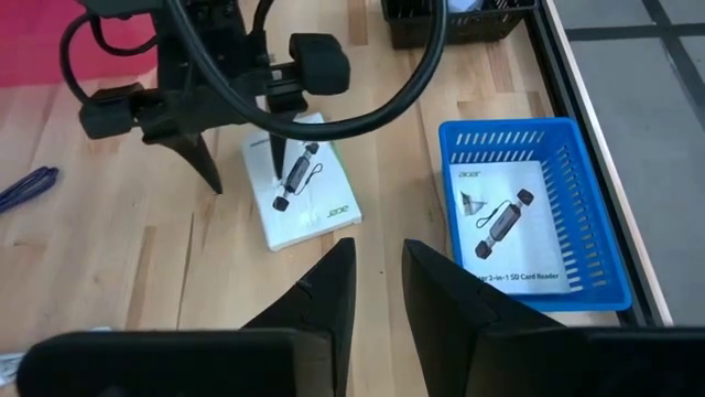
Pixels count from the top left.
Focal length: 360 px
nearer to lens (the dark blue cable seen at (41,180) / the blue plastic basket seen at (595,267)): blue plastic basket
